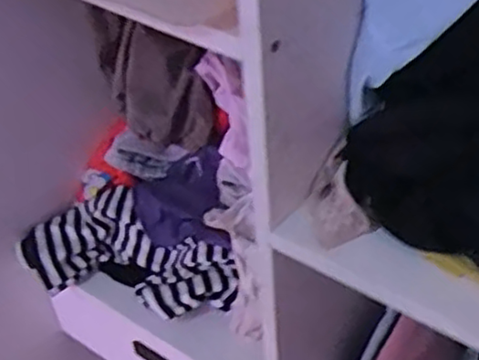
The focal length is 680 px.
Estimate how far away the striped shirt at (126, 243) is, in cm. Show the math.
Edge pixels: (18, 244), (237, 291)
Real span: about 27.6 cm
Apparent span = sqrt((237 - 18)^2 + (291 - 244)^2) = 224 px
Distance = focal length * real span / apparent span = 680 * 27.6 / 224 = 83.8 cm
